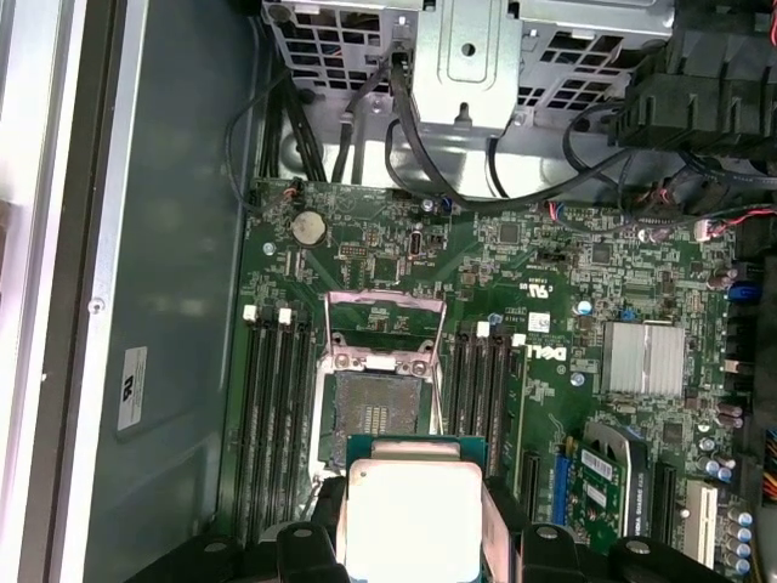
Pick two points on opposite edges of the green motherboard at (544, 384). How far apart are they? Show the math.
Actual size ≈ 29.8 cm
Edge pixels: (232, 357), (717, 400)
Size in pixels = √((717 - 232)² + (400 - 357)²) = 487 px
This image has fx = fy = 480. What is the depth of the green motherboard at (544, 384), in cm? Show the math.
Depth = focal length · actual size / size in pixels = 480 · 29.8 / 487 = 29.4 cm
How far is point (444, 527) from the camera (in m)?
0.151
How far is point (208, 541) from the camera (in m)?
0.104
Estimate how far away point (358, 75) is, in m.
0.289
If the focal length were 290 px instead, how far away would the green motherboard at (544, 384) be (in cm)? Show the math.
Depth = focal length · actual size / size in pixels = 290 · 29.8 / 487 = 17.7 cm
